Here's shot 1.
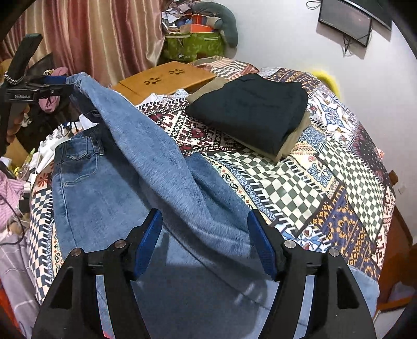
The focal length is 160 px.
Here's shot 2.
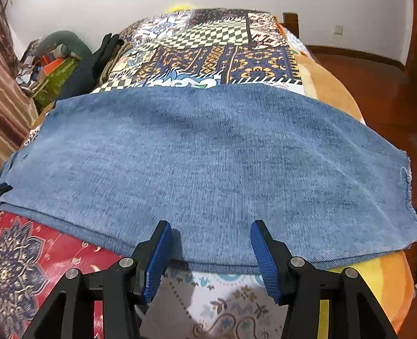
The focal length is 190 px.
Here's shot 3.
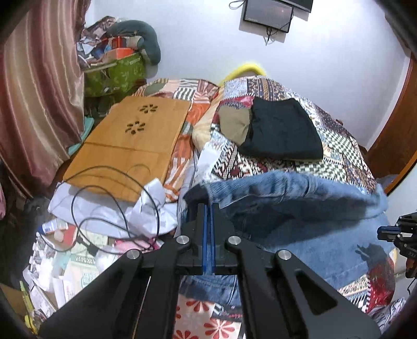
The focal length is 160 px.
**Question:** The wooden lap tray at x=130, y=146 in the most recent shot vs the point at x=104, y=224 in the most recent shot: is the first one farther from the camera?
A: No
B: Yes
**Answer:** B: Yes

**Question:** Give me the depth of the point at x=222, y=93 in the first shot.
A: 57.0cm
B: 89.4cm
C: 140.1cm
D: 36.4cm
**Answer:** D: 36.4cm

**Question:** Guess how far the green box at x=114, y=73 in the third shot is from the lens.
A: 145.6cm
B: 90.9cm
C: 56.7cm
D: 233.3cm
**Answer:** B: 90.9cm

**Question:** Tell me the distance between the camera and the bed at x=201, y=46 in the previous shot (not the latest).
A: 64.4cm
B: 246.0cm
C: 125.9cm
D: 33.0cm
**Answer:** D: 33.0cm

